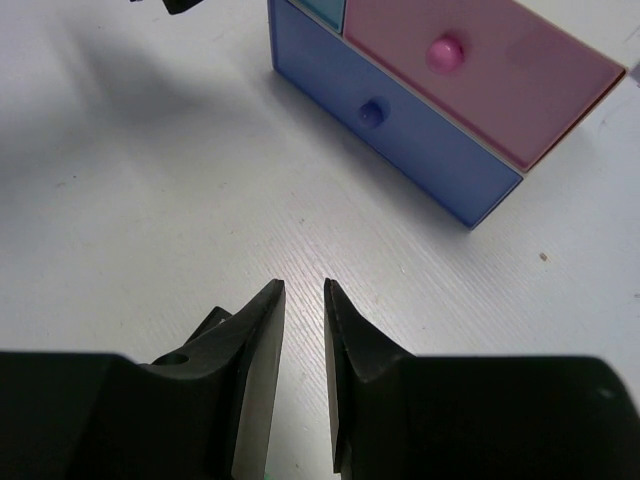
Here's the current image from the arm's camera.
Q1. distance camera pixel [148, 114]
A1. Somewhere near 0.331 meters.

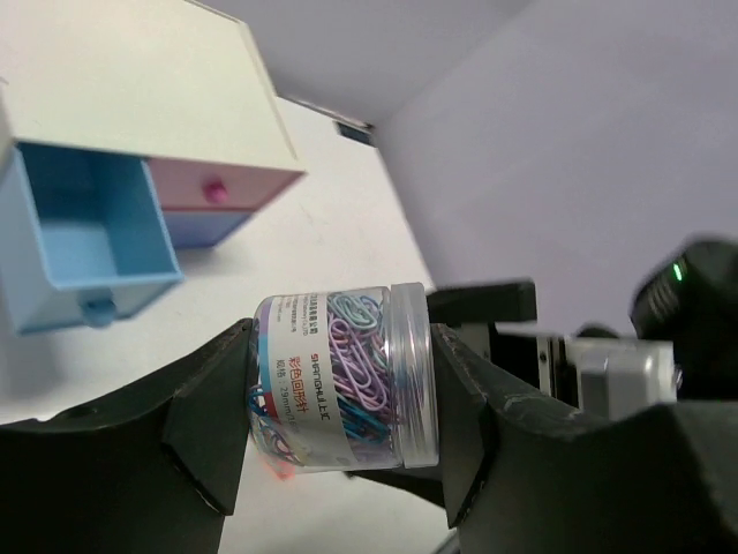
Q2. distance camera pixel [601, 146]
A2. Somewhere near 0.713 meters.

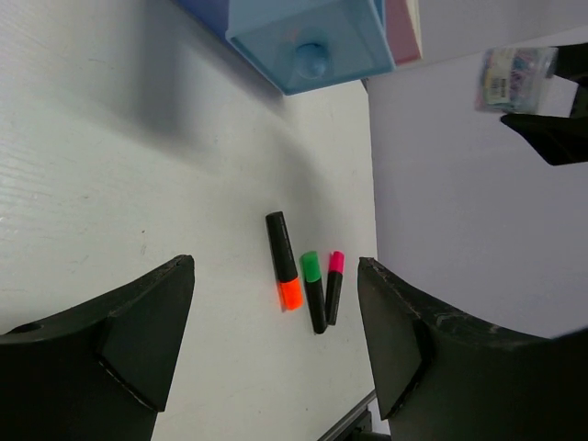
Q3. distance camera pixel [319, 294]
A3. Somewhere near 0.453 meters.

